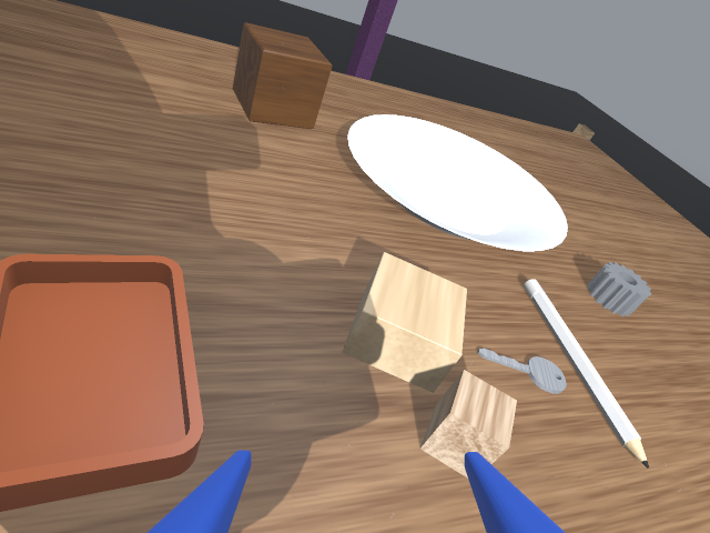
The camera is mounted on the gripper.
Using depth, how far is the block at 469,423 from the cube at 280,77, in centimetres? 29.5
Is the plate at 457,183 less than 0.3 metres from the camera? nope
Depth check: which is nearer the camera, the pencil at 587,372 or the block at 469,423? block
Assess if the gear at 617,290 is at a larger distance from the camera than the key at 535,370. yep
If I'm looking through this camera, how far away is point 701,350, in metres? 0.344
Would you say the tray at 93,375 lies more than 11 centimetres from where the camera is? yep
